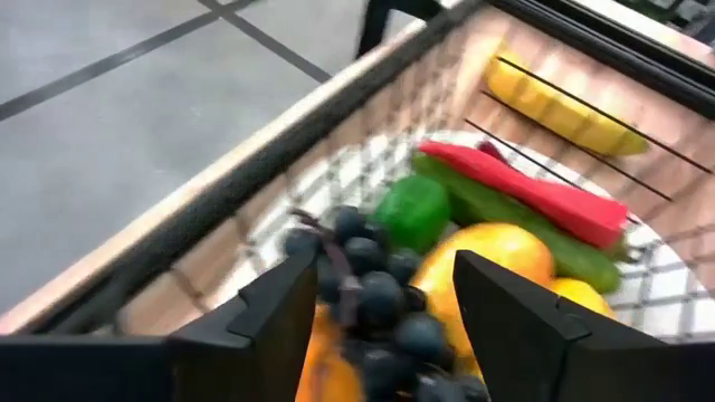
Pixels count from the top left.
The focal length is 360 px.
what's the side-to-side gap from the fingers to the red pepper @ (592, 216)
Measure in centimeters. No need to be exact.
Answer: 15 cm right
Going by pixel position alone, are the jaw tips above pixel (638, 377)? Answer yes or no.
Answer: yes
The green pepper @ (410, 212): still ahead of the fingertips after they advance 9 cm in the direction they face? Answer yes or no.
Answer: yes
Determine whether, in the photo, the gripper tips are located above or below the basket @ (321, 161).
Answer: below
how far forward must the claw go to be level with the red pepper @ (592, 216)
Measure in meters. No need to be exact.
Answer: 0.13 m
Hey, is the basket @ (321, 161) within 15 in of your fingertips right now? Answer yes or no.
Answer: yes
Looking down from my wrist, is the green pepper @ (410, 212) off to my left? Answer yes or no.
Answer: no
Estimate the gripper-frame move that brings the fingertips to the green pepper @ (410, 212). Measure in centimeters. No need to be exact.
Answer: 2 cm right, 3 cm down, 11 cm forward
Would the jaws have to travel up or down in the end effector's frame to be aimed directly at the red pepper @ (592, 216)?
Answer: down
